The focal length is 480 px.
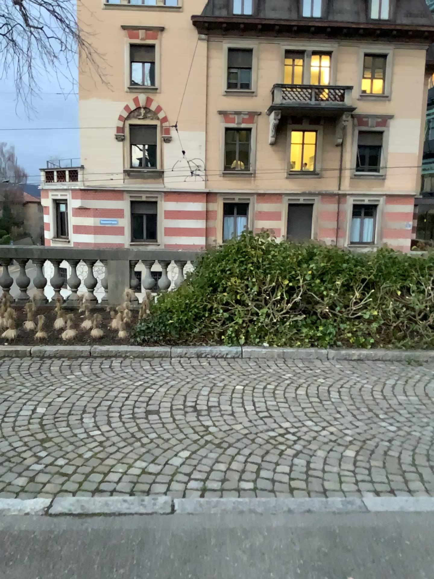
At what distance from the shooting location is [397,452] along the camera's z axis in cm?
348

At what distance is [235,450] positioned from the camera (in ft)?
11.3

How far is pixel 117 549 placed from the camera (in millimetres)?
2225

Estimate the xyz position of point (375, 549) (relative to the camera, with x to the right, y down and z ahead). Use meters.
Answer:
(0.77, 1.28, 2.31)

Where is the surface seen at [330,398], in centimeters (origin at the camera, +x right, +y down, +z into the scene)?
(106, 107, 446)

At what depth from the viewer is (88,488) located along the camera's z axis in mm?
2881

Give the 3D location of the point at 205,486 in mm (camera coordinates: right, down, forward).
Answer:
(-64, 1242, 2924)

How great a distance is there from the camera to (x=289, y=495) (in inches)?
111

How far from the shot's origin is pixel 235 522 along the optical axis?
248cm

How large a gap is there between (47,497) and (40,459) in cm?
56

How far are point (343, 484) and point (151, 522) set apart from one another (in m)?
1.28

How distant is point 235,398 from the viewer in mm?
4426

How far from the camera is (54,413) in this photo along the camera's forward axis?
13.0 ft

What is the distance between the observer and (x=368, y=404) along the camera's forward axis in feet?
14.2

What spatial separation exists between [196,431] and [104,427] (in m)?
0.73
